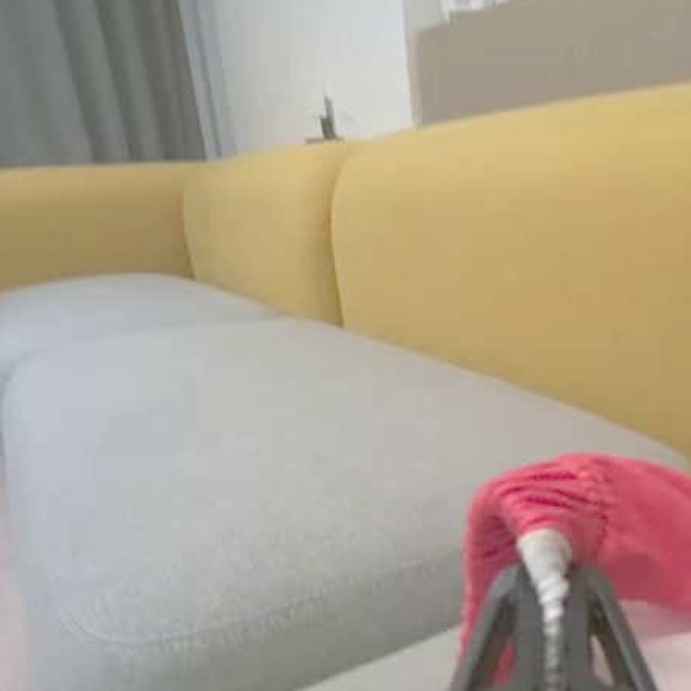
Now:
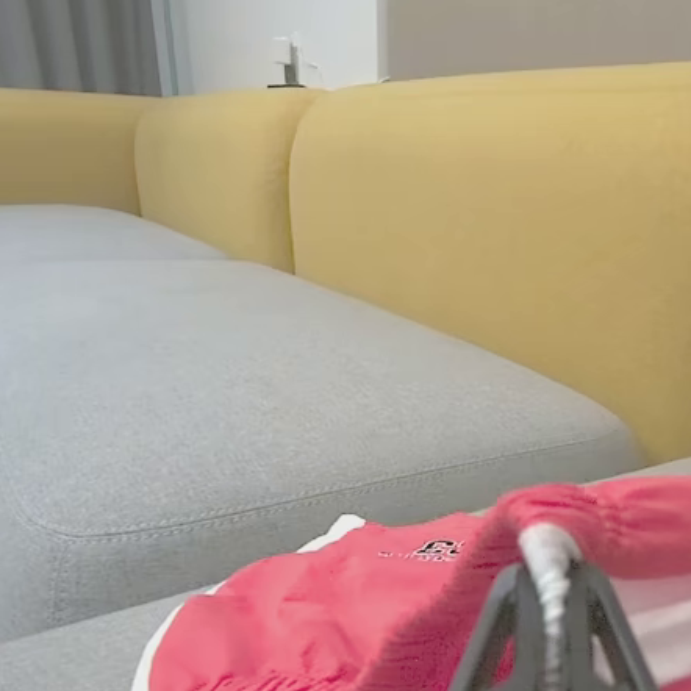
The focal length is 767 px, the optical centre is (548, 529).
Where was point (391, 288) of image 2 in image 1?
[440, 334]
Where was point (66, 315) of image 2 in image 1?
[118, 393]
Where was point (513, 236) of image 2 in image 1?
[562, 274]
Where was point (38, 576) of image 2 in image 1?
[90, 690]
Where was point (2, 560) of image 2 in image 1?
[55, 672]
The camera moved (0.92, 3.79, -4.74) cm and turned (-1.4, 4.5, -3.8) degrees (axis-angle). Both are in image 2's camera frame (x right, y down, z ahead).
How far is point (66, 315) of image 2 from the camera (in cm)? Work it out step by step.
Same point in image 1: (118, 393)
Lens distortion: too large to triangulate
Depth ≈ 88.3 cm
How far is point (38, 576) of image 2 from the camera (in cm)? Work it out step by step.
Same point in image 1: (90, 690)
Lens distortion: too large to triangulate
Depth ≈ 49.3 cm
